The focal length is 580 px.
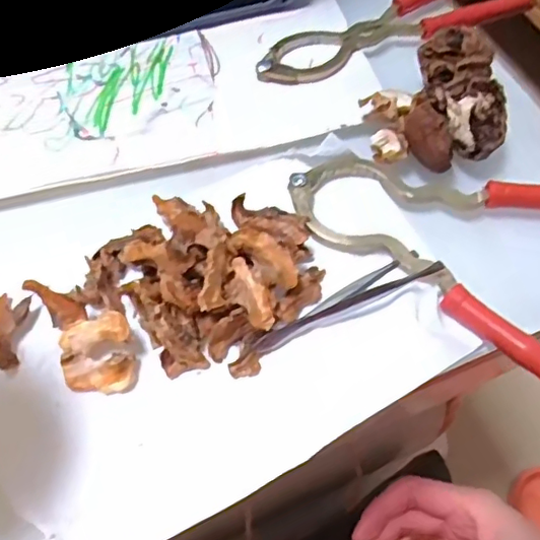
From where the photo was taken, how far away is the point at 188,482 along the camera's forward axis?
0.202m

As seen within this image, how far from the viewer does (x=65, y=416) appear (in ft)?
0.698

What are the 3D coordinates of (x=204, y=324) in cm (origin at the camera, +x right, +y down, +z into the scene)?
(-2.5, 2.1, 22.5)

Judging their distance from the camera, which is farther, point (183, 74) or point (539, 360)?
point (183, 74)

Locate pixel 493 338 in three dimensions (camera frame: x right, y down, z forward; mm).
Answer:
(88, 27, 224)

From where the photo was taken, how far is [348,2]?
0.339 m

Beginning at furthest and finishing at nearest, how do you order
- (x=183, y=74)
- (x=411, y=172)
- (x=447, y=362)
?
(x=183, y=74) → (x=411, y=172) → (x=447, y=362)

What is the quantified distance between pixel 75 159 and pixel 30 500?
0.505ft

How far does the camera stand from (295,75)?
1.000 feet

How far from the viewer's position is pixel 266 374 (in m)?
0.222

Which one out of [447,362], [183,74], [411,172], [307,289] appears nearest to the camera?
[447,362]

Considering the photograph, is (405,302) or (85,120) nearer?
(405,302)

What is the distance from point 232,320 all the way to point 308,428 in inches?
1.98

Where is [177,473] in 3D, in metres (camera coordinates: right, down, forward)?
(-0.033, 0.073, 0.203)

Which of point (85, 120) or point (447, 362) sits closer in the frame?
point (447, 362)

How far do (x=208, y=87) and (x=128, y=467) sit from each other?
0.193 metres

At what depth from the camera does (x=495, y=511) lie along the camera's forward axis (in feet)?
0.942

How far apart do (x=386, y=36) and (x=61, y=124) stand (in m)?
0.177

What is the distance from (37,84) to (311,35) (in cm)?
14.4

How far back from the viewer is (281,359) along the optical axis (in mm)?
226

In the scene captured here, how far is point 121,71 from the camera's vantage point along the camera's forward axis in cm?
31.2

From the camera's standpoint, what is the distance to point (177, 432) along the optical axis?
211mm

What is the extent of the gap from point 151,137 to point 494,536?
261 millimetres
